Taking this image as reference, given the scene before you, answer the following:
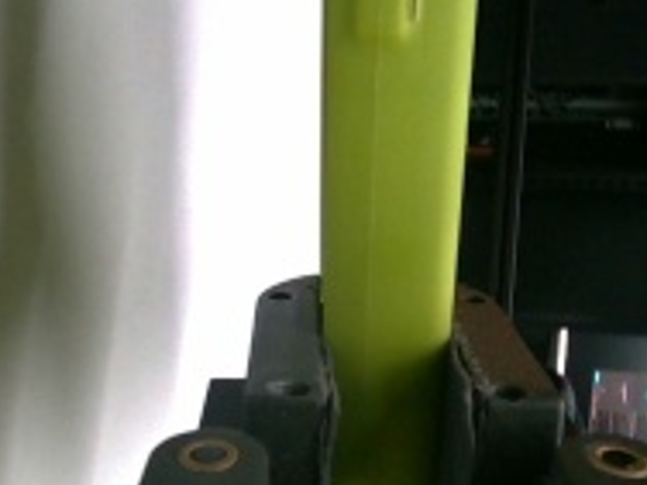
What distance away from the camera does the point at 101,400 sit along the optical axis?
0.16 metres

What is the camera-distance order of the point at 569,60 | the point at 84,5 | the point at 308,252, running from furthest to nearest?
the point at 569,60, the point at 308,252, the point at 84,5

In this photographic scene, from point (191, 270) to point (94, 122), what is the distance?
6.0cm

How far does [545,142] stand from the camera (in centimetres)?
143.4

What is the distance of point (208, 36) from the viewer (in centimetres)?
20.6

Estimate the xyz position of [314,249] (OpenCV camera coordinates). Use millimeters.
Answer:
(-4, 3, 337)

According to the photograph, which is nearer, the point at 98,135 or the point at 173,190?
the point at 98,135

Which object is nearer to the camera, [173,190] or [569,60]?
[173,190]

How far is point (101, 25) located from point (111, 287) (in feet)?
0.18

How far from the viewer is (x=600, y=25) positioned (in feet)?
3.57

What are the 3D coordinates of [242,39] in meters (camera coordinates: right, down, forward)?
(-0.025, -0.062, 0.233)

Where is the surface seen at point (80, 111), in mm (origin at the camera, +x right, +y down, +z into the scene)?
(-47, -25, 144)

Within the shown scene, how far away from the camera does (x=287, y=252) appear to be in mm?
294

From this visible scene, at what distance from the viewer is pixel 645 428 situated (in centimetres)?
130.5

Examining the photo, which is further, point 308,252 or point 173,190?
point 308,252

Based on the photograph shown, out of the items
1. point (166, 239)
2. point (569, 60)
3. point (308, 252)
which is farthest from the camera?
point (569, 60)

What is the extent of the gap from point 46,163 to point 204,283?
84mm

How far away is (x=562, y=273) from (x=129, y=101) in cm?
129.7

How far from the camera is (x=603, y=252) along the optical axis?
4.484 feet

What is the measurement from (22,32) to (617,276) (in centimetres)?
135.6

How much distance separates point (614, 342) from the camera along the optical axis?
4.350 ft

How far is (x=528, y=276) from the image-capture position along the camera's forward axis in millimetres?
1373

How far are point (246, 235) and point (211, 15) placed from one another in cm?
7.0
